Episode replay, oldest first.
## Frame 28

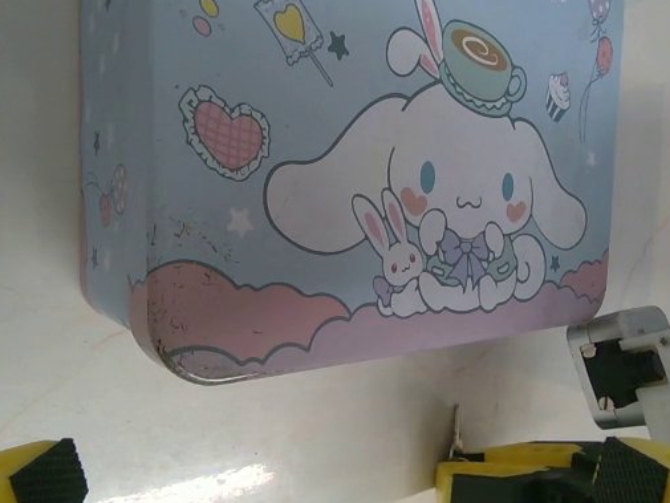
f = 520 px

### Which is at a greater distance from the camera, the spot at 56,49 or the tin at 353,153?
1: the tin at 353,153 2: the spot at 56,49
2: the spot at 56,49

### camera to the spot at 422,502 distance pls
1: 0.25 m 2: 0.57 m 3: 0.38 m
1: 0.25 m

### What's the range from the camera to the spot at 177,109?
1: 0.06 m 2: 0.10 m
2: 0.10 m

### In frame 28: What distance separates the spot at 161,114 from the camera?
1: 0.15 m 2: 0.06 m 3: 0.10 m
3: 0.10 m

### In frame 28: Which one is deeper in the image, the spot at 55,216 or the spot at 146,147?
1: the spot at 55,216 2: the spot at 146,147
1: the spot at 55,216

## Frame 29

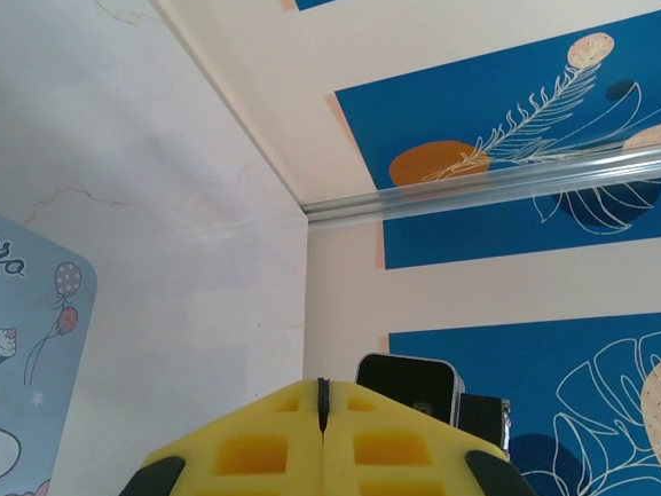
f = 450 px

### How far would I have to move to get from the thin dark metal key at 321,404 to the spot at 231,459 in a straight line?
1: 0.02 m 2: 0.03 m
1: 0.02 m

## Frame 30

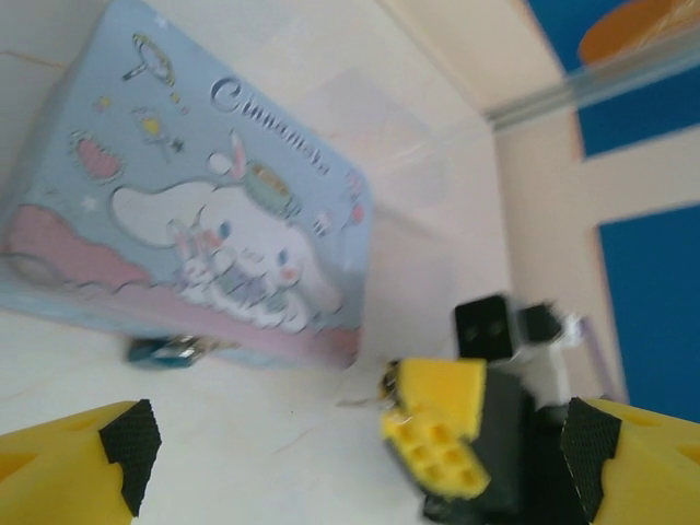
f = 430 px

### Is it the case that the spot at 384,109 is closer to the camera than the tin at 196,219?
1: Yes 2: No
2: No

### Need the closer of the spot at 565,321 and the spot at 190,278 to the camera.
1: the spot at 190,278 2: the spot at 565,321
1: the spot at 190,278

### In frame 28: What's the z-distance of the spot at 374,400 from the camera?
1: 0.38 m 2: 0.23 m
2: 0.23 m

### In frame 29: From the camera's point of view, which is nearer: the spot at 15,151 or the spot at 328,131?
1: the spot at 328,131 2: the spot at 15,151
2: the spot at 15,151

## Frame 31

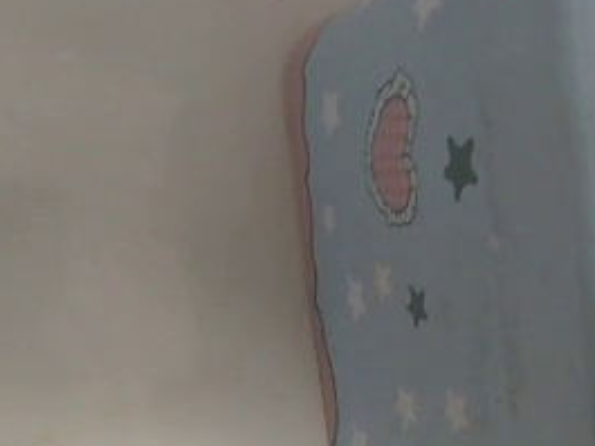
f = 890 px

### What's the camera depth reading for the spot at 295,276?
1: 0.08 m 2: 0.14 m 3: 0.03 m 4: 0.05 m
2: 0.14 m

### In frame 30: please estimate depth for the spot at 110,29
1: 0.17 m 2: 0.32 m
1: 0.17 m

